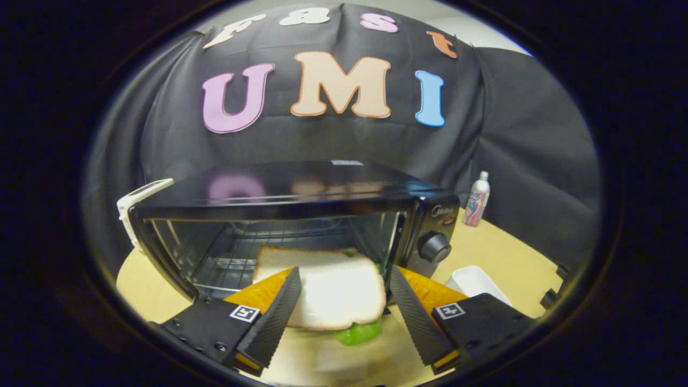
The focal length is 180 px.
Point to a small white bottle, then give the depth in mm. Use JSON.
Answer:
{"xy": [477, 200], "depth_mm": 426}

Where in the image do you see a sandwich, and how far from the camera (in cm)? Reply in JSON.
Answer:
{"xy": [328, 293], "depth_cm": 13.7}

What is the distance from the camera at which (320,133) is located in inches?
21.19

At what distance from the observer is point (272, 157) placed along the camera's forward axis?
0.528 metres

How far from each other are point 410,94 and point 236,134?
2.175 feet

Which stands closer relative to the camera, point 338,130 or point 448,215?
point 448,215

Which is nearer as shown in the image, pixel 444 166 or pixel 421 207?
pixel 421 207

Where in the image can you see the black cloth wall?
(527, 140)

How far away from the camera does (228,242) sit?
0.869 ft

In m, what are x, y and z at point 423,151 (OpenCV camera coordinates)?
(0.320, -0.240, 0.672)

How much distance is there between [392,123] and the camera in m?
0.587

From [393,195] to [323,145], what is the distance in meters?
0.489

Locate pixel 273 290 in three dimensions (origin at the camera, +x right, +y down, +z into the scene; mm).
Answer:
(-51, 71, 98)

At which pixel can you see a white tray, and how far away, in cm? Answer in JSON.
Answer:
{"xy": [475, 282], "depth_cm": 20.4}

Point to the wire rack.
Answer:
(231, 252)

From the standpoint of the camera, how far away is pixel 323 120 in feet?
1.705

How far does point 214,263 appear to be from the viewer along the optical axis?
198 mm

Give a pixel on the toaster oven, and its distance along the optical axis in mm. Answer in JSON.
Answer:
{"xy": [301, 215], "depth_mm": 114}

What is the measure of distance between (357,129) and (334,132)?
83mm

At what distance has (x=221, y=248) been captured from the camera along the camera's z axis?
0.235 meters

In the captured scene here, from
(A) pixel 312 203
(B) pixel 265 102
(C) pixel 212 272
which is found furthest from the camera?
(B) pixel 265 102

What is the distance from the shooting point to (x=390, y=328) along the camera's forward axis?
16.5 centimetres

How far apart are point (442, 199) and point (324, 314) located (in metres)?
0.153
